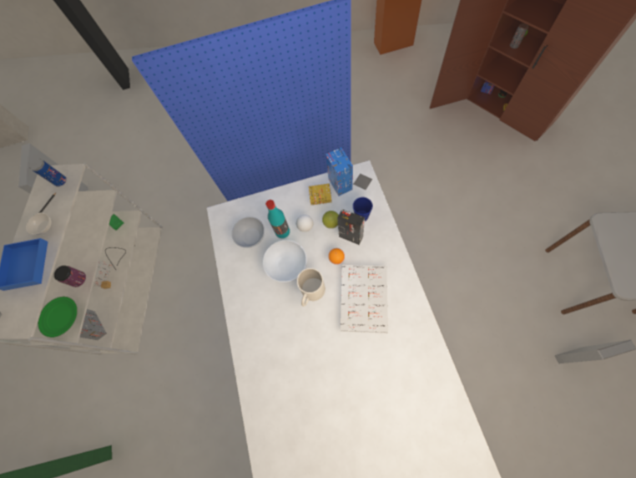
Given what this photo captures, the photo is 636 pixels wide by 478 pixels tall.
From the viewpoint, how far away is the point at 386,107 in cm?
268.6

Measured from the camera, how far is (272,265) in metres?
1.291

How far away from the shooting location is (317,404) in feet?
3.624

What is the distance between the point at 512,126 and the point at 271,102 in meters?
1.944

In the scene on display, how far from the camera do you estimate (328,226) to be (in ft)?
4.274

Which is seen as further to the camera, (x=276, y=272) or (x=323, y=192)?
(x=323, y=192)

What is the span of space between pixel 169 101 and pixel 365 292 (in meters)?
0.998

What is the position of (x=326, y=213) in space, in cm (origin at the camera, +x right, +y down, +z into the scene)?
(3.3, -9.6, 130.1)

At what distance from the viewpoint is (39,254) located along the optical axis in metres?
1.517

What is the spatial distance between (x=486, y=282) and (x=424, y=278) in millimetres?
365

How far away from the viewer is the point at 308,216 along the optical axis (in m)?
1.304

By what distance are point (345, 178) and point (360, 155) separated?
1316 millimetres

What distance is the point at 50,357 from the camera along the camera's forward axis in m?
2.157

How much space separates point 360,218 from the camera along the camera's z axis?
1160 millimetres

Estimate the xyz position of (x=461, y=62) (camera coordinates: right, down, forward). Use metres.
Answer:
(0.945, -1.166, 2.297)

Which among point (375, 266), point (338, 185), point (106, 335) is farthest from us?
point (106, 335)

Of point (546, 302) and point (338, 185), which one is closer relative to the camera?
point (338, 185)

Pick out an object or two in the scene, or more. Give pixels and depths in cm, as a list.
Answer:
- ball (305, 223): 128.9 cm
- box (320, 194): 137.0 cm
- bowl (248, 232): 136.1 cm
- book (364, 299): 119.6 cm
